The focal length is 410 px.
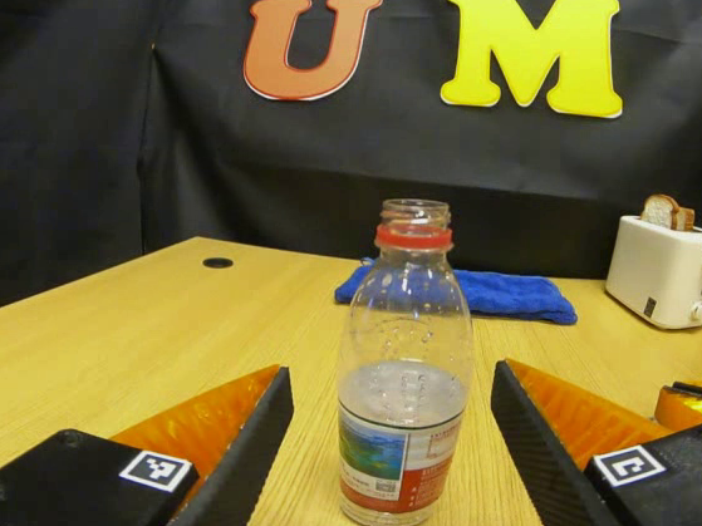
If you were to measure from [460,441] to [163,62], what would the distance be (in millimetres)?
918

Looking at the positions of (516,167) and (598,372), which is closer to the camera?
(598,372)

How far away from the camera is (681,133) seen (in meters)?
0.521

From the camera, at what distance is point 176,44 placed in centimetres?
70.1

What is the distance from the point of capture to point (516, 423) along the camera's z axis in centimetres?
12.1

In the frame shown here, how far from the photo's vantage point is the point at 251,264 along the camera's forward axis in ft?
2.147

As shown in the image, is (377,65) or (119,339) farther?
(377,65)

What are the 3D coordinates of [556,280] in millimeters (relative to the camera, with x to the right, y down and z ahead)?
(365, 46, 651)

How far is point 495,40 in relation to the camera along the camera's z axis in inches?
22.26

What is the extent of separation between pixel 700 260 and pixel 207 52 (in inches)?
38.20

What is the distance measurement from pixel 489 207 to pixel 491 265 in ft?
0.390

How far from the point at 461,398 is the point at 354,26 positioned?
73.9 cm

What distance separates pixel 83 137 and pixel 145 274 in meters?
0.372

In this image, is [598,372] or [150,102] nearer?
[598,372]

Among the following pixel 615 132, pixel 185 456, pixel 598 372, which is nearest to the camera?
pixel 185 456

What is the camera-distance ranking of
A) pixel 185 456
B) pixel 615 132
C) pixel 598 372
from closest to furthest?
pixel 185 456
pixel 598 372
pixel 615 132

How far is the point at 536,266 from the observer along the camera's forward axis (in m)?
0.667

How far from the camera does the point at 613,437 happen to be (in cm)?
8.8

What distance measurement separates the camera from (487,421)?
0.939ft

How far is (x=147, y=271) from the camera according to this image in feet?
1.855

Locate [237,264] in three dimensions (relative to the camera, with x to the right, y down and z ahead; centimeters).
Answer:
(-18.8, 0.6, 65.0)

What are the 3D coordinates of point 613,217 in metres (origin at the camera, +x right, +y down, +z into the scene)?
(0.469, -0.078, 0.606)

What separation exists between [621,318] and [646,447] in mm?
512
